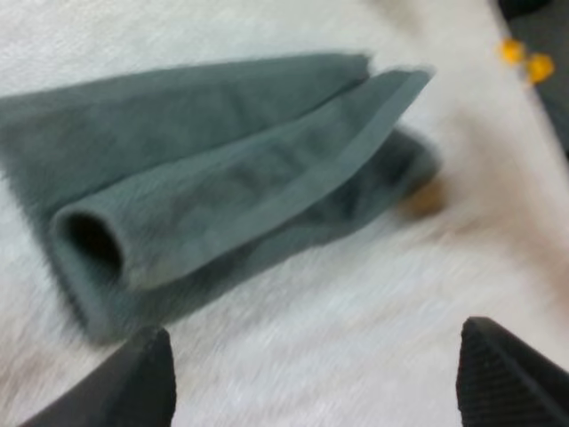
Query: Would the spot at pixel <229, 264> be farther from the viewpoint than the spot at pixel <150, 357>?
Result: yes
Query: The spot at pixel <296, 325> is how far from the spot at pixel <150, 357>? Measure in mm.
Result: 228 millimetres
Query: How far from the camera would you say the spot at pixel <538, 72> is? Measure in mm.
Result: 603 millimetres
Query: Is the spot at pixel <357, 324> less than 700 millimetres away from where the picture was taken?
Result: yes
